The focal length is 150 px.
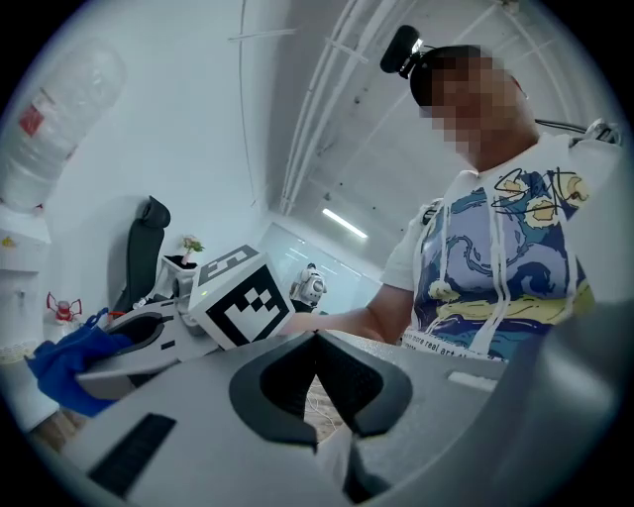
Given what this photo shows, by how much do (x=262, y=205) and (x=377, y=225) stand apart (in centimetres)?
273.2

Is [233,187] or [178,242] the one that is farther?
[233,187]

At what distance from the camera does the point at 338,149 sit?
2359 mm

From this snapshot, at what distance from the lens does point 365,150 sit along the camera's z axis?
222.2 centimetres

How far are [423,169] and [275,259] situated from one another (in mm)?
3662

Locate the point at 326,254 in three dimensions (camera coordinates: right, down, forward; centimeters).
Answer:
(23.1, 6.3, 391.2)

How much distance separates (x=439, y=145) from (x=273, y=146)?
2615mm

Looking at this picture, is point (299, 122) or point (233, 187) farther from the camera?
point (233, 187)

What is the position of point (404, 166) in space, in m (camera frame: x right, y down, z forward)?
(1.535, -1.517, 2.220)

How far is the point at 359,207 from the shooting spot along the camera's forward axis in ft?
11.19

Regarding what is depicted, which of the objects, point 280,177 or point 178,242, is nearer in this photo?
point 178,242

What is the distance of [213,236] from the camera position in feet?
5.81

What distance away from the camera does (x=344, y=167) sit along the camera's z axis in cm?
266.1

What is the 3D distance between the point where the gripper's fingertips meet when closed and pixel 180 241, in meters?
1.72

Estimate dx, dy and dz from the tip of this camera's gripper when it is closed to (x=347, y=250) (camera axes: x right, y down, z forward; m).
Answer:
(0.806, -0.124, 3.961)

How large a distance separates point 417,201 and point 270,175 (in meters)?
3.01

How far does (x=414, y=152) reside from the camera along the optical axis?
194.8cm

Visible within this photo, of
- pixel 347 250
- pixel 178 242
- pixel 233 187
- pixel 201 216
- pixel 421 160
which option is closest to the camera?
pixel 178 242

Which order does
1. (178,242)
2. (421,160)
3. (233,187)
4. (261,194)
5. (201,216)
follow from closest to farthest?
(178,242), (201,216), (233,187), (421,160), (261,194)

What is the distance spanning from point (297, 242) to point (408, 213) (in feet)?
9.00

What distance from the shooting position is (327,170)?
2824mm

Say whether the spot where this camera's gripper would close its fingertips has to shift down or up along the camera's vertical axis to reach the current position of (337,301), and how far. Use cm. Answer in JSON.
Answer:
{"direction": "down", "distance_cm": 122.1}

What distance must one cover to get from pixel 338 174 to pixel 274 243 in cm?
218.6

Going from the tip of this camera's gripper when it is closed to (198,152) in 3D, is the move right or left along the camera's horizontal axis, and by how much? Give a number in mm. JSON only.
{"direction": "left", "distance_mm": 940}

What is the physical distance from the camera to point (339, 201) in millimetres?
3249

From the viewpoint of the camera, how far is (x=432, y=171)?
207.6 centimetres

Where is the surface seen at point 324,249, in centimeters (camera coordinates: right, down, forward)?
(18.0, -9.4, 391.9)
